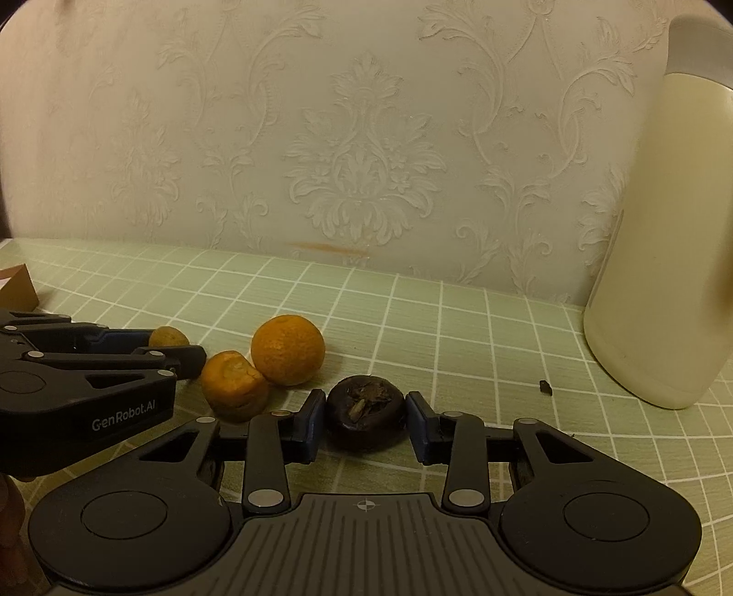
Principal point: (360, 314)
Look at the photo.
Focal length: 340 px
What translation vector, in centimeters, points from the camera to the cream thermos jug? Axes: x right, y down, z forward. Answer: [18.0, 0.2, 15.5]
